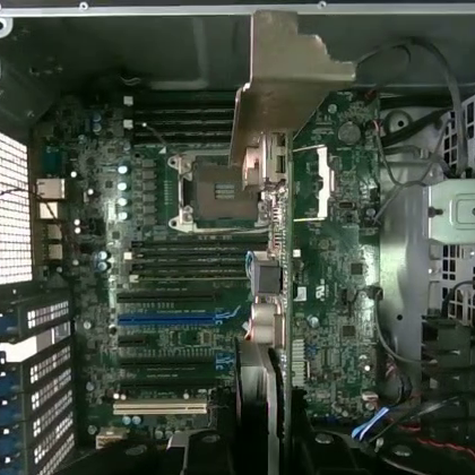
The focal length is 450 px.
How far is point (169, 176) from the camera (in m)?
0.41
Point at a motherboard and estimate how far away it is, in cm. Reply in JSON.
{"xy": [157, 234], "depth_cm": 40.9}
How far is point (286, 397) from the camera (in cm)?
12.5
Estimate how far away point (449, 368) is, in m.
0.35
